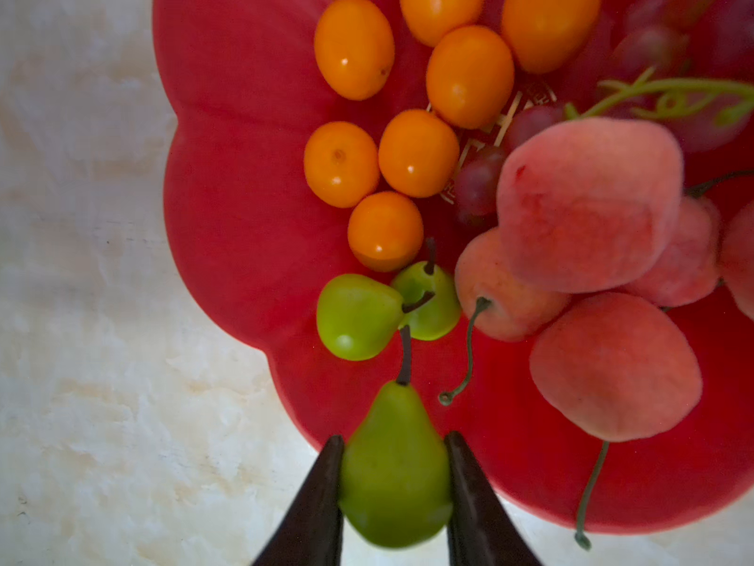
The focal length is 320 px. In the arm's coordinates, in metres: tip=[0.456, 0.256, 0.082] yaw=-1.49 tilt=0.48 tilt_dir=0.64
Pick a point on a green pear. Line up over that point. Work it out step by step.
Green pear: pixel (396, 485)
Going straight down, the gripper lands at: (392, 450)
Gap right in the picture ≈ 0.006 m
Gap up in the picture ≈ 0.005 m (as if seen from straight overhead; perspective puts the point's pixel below the landing spot)
Picture right, in the arm's axes = (cos(yaw), sin(yaw)) = (cos(-1.49), sin(-1.49)) = (0.081, -0.997)
Picture up, in the arm's axes = (-sin(yaw), cos(yaw)) = (0.997, 0.081)
Move = gap right × picture right + gap up × picture up = 0.006 × (0.081, -0.997) + 0.005 × (0.997, 0.081) = (0.005, -0.006) m
Target = tip + move = (0.456, 0.256) + (0.005, -0.006) = (0.461, 0.250) m
Length of the move = √(0.005² + (-0.006)²) = 0.008 m
Already lined up (within 0.02 m)? 0.008 < 0.02, so yes
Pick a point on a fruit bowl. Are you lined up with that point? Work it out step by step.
Fruit bowl: pixel (228, 162)
Going straight down, the gripper lands at: (392, 450)
Gap right in the picture ≈ -0.075 m
Gap up in the picture ≈ 0.089 m
Picture right, in the arm's axes = (cos(yaw), sin(yaw)) = (cos(-1.49), sin(-1.49)) = (0.081, -0.997)
Picture up, in the arm's axes = (-sin(yaw), cos(yaw)) = (0.997, 0.081)
Move = gap right × picture right + gap up × picture up = -0.075 × (0.081, -0.997) + 0.089 × (0.997, 0.081) = (0.083, 0.082) m
Target = tip + move = (0.456, 0.256) + (0.083, 0.082) = (0.539, 0.338) m
Length of the move = √(0.083² + 0.082²) = 0.117 m
Lined up (within 0.02 m)? 0.117 ≥ 0.02, so no
